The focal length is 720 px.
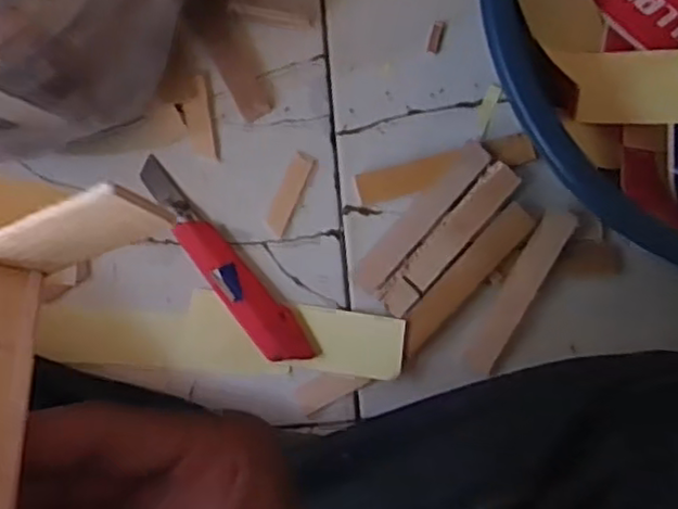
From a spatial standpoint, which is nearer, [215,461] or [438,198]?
[215,461]

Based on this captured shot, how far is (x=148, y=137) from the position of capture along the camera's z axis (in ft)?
1.769

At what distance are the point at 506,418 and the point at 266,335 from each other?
0.205 m

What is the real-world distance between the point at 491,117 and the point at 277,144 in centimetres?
15.9

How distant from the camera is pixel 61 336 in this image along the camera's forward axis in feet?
1.728

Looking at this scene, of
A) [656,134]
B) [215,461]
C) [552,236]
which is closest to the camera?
[215,461]

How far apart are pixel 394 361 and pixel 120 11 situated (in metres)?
0.280

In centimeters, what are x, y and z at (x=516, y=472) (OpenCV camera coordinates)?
(8.8, 10.8, 35.2)

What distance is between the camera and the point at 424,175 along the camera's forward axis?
0.527 meters

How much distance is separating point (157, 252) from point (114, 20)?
172mm

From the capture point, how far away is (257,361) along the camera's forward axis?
0.514 m

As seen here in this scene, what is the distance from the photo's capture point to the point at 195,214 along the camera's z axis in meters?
0.532

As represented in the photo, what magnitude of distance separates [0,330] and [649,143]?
40.8cm

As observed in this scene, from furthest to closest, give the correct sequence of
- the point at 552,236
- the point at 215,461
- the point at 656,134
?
the point at 552,236 → the point at 656,134 → the point at 215,461

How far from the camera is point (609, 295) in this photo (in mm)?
508

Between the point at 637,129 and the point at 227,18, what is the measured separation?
11.66 inches

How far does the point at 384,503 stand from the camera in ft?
1.245

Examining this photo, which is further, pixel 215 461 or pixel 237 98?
pixel 237 98

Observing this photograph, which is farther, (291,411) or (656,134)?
(291,411)

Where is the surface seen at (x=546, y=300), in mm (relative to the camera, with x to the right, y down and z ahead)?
(156, 35, 546)

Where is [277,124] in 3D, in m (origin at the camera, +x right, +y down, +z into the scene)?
(-0.046, -0.095, 0.541)

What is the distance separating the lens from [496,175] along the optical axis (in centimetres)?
52.2

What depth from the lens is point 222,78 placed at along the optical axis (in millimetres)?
542
